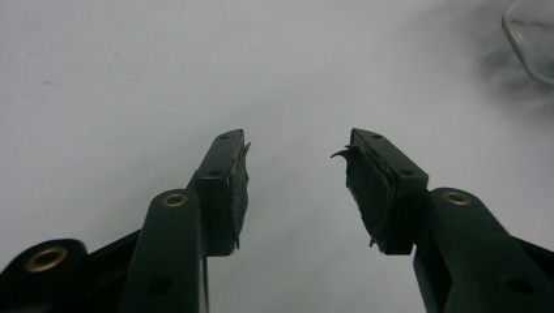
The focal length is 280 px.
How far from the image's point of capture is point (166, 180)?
16.5 cm

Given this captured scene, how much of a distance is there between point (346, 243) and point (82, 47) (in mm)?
214

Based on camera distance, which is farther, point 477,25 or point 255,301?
point 477,25

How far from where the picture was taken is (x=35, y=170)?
0.16 m

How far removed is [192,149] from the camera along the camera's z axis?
0.17m

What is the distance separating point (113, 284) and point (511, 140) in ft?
0.89

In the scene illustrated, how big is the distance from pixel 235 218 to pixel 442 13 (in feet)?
0.94

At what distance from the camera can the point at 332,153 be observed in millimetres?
189

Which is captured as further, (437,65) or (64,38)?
(437,65)

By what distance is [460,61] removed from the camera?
0.24 m

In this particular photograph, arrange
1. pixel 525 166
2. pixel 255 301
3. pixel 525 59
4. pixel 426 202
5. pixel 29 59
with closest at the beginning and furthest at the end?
pixel 426 202, pixel 255 301, pixel 29 59, pixel 525 166, pixel 525 59

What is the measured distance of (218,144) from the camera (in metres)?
0.10

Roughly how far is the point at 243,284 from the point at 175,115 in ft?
0.36

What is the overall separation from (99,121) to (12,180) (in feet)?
0.17

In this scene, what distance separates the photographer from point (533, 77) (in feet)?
0.82

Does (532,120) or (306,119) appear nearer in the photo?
(306,119)

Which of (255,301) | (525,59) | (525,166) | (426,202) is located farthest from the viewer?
(525,59)

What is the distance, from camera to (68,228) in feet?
0.48

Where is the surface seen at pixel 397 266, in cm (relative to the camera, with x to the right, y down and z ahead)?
(7.2, 6.6, 16.9)

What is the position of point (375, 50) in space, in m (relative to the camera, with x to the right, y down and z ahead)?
(0.080, -0.087, 0.231)

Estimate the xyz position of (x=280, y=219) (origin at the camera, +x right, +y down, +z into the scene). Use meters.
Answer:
(0.002, 0.037, 0.167)

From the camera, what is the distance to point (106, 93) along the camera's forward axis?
180 millimetres

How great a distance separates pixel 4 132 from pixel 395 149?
8.10 inches
